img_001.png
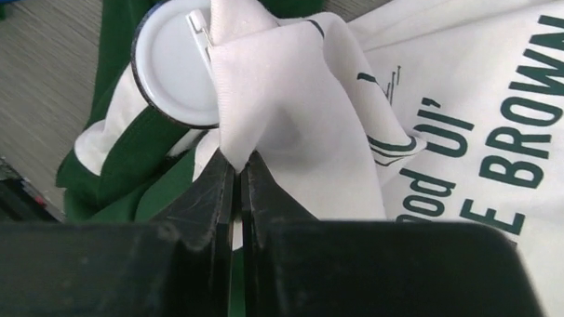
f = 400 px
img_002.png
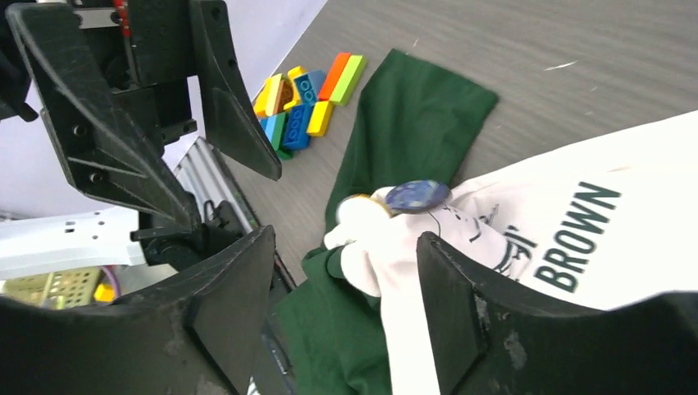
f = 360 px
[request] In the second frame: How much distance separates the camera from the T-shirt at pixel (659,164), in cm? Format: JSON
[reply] {"estimate_cm": 27}
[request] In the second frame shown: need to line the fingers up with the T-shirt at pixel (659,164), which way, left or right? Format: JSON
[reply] {"estimate": "right"}
